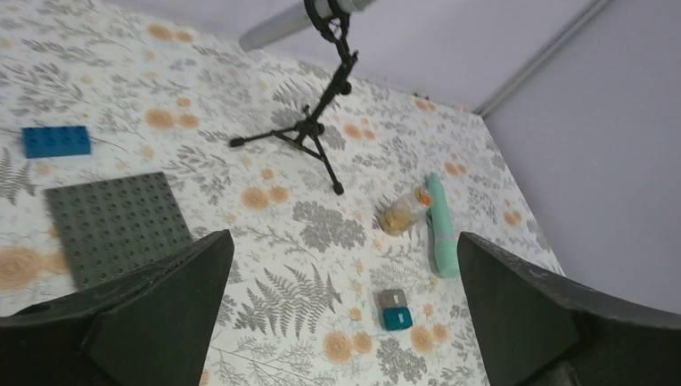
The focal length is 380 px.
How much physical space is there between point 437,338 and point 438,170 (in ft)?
1.27

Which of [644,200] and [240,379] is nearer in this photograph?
[240,379]

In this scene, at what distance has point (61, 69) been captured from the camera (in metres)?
0.53

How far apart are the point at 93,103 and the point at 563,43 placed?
3.421 feet

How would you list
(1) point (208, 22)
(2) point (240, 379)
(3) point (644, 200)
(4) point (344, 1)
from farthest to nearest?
(3) point (644, 200), (1) point (208, 22), (4) point (344, 1), (2) point (240, 379)

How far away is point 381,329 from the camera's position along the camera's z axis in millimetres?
551

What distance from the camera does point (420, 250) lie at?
2.234ft

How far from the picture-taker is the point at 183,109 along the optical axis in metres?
0.60

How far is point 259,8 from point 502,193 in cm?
68.5

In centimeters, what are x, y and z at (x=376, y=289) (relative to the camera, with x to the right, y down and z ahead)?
(5.6, 14.7, 58.6)

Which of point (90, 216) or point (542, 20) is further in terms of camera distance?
point (542, 20)

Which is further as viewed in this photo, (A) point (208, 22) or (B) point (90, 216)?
(A) point (208, 22)

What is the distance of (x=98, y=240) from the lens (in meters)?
0.43

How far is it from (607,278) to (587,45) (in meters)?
0.56

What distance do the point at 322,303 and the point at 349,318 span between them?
0.04 m

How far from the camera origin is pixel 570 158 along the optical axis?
0.93 metres

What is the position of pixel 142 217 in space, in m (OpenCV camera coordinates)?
(-0.239, 0.029, 0.466)

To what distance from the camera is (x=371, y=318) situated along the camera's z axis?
1.808ft

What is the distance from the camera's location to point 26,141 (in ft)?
1.44

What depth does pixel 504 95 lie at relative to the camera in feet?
3.54

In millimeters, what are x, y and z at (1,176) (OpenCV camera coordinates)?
(-370, -17, 423)

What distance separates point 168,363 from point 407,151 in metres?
0.77

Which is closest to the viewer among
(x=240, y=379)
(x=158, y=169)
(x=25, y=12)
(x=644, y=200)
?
(x=240, y=379)
